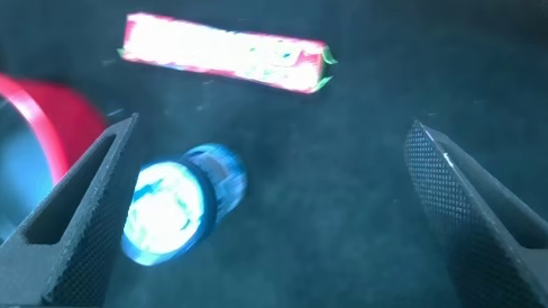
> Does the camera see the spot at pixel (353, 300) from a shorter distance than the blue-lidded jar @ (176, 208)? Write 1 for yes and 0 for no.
0
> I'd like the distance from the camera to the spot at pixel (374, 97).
about 22.5 cm
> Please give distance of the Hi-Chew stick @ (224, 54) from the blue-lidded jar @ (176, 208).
about 10.1 cm
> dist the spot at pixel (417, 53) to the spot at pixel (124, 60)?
about 18.9 cm
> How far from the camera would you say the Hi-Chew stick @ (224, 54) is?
about 21.9 cm
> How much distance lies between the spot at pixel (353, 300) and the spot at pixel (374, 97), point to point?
about 13.1 cm
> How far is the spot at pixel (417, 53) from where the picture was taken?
about 21.8 cm
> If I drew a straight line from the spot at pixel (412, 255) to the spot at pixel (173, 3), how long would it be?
about 22.2 cm
